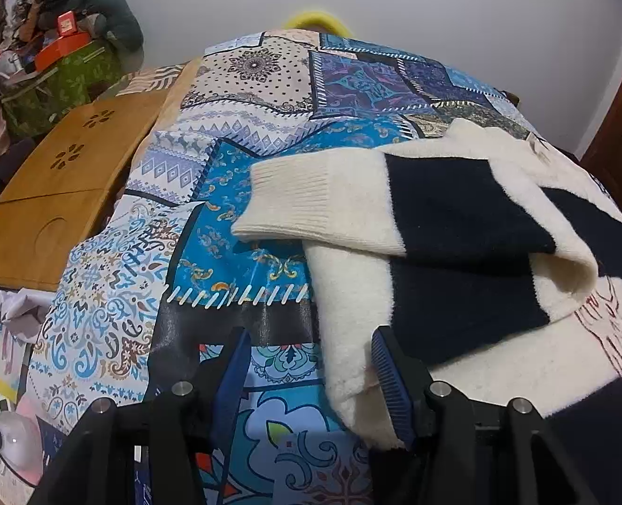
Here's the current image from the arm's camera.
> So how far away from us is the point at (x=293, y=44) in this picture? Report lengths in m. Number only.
0.499
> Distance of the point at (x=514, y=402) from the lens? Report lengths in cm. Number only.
6.2
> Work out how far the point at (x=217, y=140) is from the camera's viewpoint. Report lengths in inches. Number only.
13.1
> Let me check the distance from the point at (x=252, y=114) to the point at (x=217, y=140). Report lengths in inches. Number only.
3.5
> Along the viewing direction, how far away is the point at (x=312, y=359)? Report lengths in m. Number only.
0.161
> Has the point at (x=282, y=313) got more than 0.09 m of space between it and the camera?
Yep.
